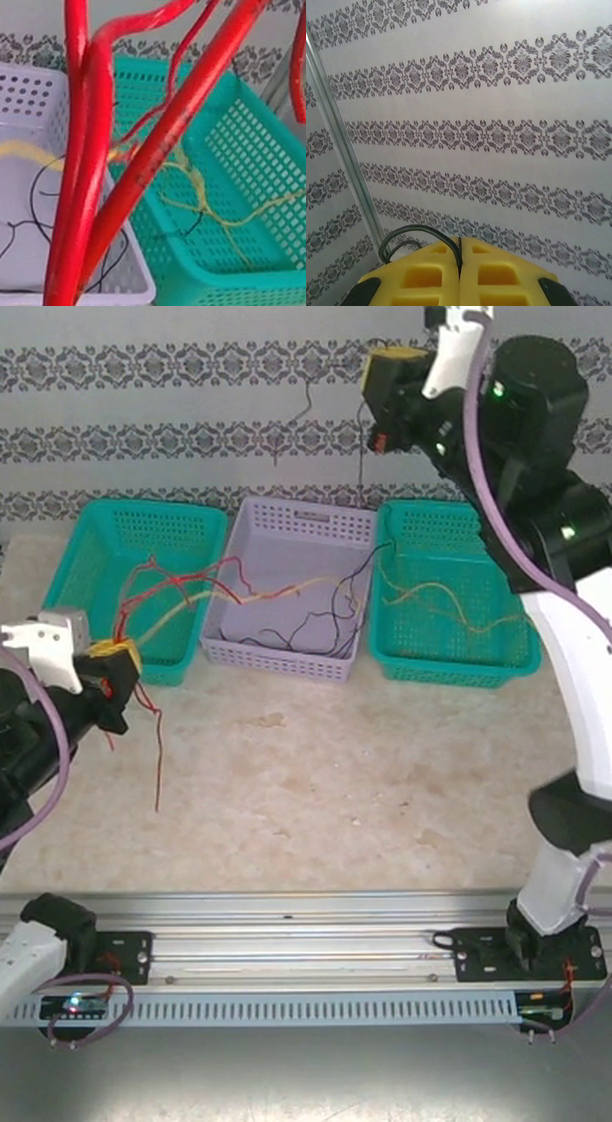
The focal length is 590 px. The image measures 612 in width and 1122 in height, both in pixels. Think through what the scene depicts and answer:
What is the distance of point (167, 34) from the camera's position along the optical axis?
84.3 cm

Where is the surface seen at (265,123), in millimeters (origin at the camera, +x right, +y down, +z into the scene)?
(139, -39, 787)

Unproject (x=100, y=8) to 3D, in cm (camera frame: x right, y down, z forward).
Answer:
(-6.7, -18.5, 74.7)

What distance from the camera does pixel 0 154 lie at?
674mm

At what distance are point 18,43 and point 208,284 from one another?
384 millimetres

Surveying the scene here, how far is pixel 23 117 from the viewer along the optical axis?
2.373 feet

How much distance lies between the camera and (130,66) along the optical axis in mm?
758

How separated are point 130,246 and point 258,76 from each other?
0.567m

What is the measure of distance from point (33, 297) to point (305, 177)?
0.399 m

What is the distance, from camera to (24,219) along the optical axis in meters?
0.610

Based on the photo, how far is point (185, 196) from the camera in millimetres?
753

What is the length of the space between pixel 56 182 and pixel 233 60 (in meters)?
0.400

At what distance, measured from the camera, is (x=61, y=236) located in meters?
0.071

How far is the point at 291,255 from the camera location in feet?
2.372

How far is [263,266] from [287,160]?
132mm

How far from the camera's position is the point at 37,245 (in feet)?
1.938

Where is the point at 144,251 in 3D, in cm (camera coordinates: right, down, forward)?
(-1.0, 9.4, 57.5)
